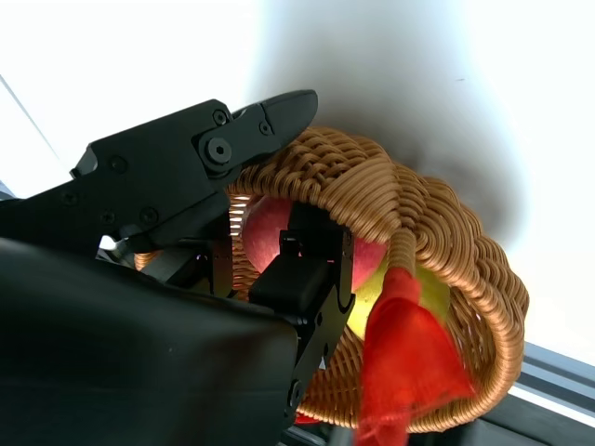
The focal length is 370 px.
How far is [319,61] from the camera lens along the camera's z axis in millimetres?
177

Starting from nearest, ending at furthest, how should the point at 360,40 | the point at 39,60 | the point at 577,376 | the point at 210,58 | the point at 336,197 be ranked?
the point at 336,197 < the point at 360,40 < the point at 210,58 < the point at 39,60 < the point at 577,376

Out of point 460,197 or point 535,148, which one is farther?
point 460,197

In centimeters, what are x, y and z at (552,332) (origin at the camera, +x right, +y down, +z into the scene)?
(20.4, 8.6, 29.3)

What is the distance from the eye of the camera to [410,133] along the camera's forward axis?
7.53 inches

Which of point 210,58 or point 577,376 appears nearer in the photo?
point 210,58

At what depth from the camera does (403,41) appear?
155mm

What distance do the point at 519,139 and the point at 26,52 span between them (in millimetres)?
313

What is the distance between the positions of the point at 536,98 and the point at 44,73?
1.020 ft

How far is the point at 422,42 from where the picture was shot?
15.2 centimetres

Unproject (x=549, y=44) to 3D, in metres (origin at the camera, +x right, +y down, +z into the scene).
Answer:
(0.094, -0.069, 0.137)

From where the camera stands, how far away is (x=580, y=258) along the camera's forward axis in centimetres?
21.9

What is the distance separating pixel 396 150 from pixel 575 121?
0.08 meters

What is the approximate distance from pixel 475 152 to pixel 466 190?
0.03 meters

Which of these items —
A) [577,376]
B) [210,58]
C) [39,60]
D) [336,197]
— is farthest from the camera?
[577,376]

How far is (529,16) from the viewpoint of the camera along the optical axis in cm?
13.2

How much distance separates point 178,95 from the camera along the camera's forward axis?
23.0cm

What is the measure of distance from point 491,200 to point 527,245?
0.152ft

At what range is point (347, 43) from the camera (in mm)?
164

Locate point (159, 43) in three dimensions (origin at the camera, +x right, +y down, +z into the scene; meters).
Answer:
(-0.078, -0.102, 0.203)

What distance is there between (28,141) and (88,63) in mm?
181

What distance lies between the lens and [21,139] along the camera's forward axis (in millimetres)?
362

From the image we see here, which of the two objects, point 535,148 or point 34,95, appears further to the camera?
point 34,95
